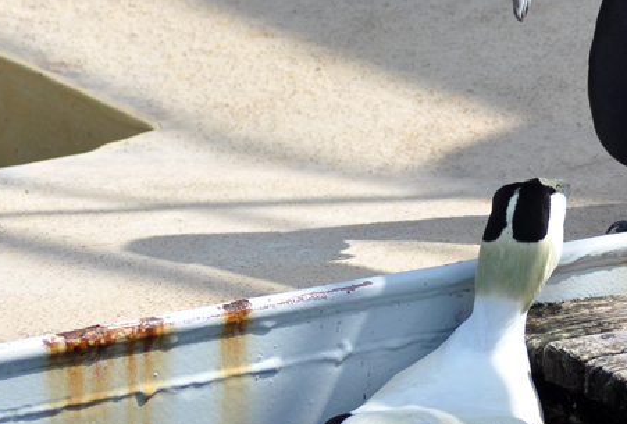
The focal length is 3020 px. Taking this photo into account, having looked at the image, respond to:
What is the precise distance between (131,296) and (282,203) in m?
1.07

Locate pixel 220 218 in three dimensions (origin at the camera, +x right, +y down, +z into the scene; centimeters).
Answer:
(-16, 1, 529)

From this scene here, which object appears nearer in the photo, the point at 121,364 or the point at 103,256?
the point at 121,364

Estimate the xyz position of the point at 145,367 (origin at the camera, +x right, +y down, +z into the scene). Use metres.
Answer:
(-0.23, 0.21, 4.10)

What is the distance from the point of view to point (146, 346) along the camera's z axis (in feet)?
13.4

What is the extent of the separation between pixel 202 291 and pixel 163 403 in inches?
16.2

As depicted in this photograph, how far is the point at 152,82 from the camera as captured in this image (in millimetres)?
6987

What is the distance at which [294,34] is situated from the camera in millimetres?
7475

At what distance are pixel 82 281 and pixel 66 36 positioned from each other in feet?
9.54

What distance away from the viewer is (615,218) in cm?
544

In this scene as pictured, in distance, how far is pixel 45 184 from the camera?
5689 millimetres

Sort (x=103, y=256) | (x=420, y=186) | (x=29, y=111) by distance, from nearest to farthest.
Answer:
(x=103, y=256) → (x=420, y=186) → (x=29, y=111)

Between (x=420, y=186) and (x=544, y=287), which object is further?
(x=420, y=186)

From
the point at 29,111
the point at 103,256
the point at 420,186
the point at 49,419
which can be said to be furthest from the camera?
the point at 29,111

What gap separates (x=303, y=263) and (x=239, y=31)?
275 centimetres

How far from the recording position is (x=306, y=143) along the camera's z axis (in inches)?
250

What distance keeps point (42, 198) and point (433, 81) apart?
1.70 m

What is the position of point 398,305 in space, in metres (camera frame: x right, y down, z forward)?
(0.13, 0.14, 4.47)

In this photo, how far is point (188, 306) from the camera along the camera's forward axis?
4.43 meters

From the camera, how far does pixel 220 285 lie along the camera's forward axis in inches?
181

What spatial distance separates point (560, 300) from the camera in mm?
4742

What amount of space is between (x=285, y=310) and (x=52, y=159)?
2.53 m

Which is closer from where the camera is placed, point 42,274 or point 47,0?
point 42,274
